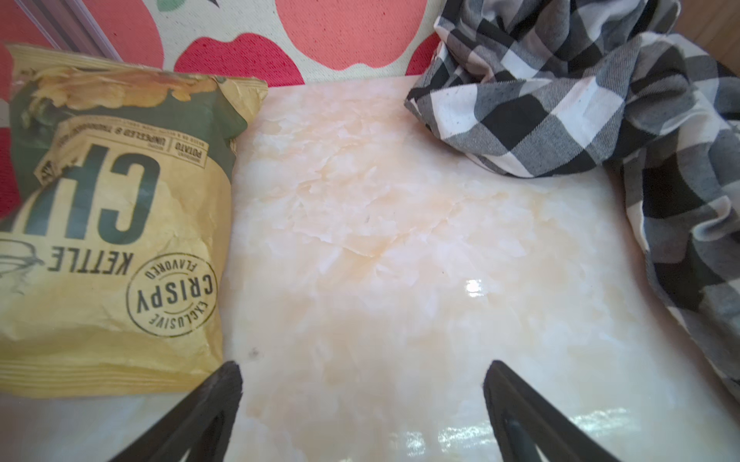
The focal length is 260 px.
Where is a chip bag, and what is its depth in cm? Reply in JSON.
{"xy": [114, 239], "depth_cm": 14.5}
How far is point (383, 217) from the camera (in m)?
0.223
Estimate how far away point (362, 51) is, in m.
0.349
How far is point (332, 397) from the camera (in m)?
0.152
